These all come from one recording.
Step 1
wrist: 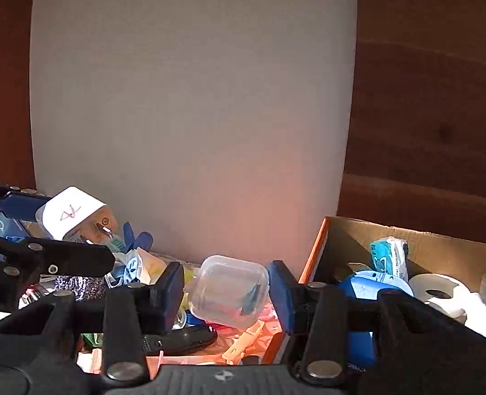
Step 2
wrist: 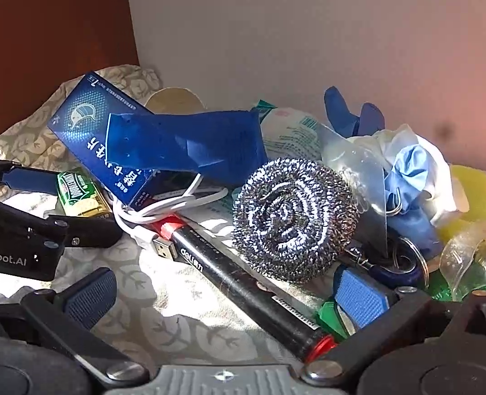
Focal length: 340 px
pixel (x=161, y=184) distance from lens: 16.6 cm
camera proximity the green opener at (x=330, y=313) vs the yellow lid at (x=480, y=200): the green opener
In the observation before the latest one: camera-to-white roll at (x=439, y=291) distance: 24.8 cm
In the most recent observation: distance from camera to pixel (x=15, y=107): 23.1 cm
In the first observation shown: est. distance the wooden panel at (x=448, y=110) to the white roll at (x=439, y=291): 16.5 cm
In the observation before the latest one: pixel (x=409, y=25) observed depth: 25.5 cm
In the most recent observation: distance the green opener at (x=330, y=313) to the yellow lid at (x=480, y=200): 10.8 cm
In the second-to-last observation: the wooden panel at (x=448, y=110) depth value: 26.8 cm
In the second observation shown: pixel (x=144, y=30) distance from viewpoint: 31.2 cm
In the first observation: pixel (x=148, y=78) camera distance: 36.1 cm
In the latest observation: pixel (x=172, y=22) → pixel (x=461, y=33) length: 25.5 cm
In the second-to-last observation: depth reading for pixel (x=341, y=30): 28.9 cm
